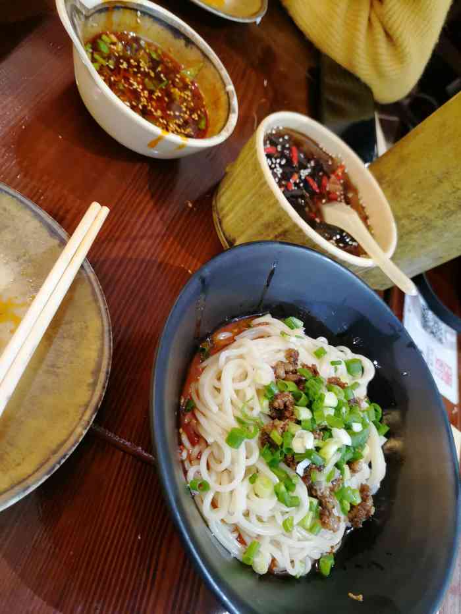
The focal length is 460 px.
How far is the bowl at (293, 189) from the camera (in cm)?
34.8
